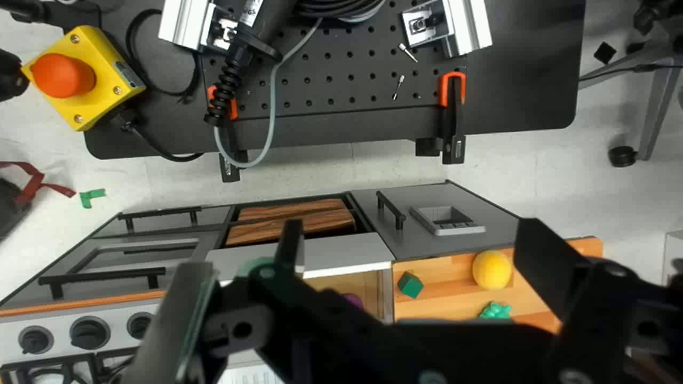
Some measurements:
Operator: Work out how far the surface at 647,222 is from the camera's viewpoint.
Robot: 1396 mm
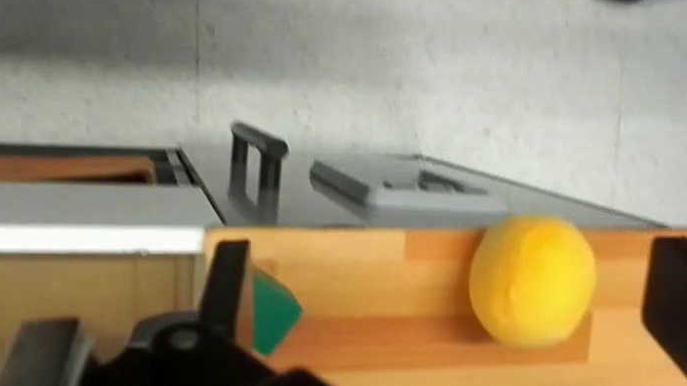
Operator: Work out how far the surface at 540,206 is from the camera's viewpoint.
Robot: 562 mm
